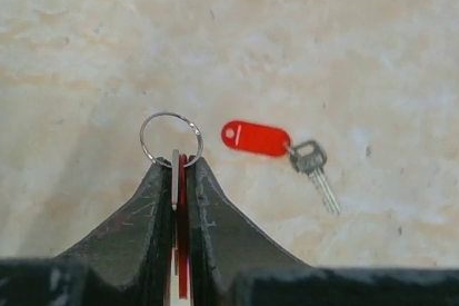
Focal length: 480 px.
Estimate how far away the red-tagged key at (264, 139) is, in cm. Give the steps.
Physical size ~ 4.9 cm
Edge pixels: (221, 132), (290, 144)
Apparent size = sqrt((290 - 221)**2 + (144 - 132)**2) = 70 px
Distance = focal length * physical size / apparent size = 480 * 4.9 / 70 = 33.6 cm
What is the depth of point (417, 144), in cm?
33.8
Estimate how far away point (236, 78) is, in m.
0.361
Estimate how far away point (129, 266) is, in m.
0.071
